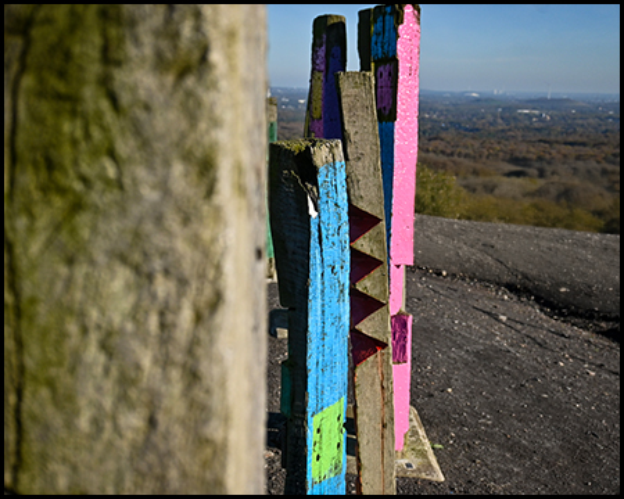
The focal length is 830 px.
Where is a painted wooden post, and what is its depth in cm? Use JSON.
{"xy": [314, 308], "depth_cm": 394.9}
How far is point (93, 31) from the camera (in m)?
2.228
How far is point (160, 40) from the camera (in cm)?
223.8
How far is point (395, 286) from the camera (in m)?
5.847
